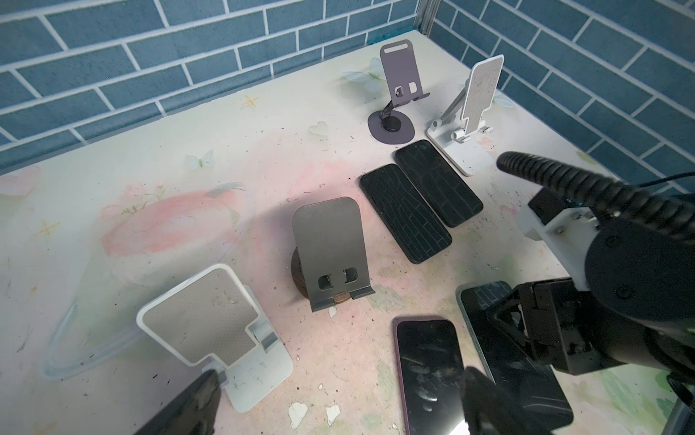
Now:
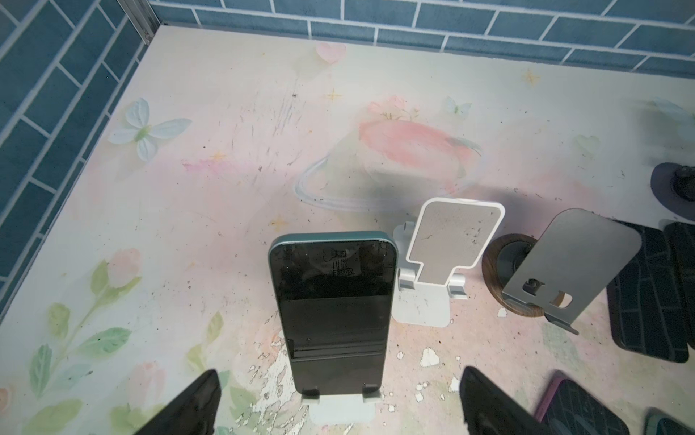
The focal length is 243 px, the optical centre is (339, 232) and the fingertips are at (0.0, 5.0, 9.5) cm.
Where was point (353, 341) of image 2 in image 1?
out of view
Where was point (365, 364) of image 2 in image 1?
out of view
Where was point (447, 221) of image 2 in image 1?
[184, 313]
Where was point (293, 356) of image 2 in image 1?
out of view
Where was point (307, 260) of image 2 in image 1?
out of view
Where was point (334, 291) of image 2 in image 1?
out of view
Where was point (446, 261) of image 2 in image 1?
[230, 333]
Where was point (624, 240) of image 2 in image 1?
[344, 206]
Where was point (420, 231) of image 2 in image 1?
[170, 340]
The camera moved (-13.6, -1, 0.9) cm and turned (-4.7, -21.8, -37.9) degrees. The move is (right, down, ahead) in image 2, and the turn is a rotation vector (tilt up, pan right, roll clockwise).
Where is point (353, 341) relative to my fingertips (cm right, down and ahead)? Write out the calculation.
In image 1: out of view, so can't triangulate
Depth ~ 16.7 cm
Right of the camera ~ 0.9 cm
Down from the camera ~ 6.9 cm
Offset = (right, down, depth) - fingertips = (0.9, 6.9, 16.7) - (0.0, 5.0, 9.5) = (0.9, 1.9, 7.2) cm
Between the fingers? no
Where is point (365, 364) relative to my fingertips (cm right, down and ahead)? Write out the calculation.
In image 1: out of view, so can't triangulate
Depth ~ 18.2 cm
Right of the camera ~ 1.9 cm
Down from the camera ~ 9.2 cm
Offset = (right, down, depth) - fingertips = (1.9, 9.2, 18.2) - (0.0, 5.0, 9.5) = (1.9, 4.2, 8.7) cm
Between the fingers? no
